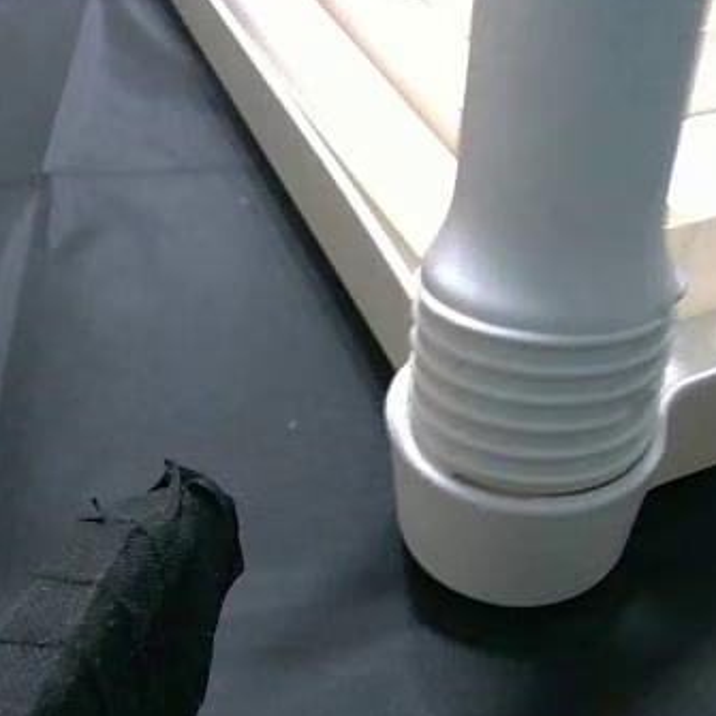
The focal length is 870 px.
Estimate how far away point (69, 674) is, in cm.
6.4
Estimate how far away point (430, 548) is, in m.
0.160
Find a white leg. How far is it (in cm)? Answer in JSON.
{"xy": [526, 398], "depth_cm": 12.5}
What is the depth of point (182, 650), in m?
0.083
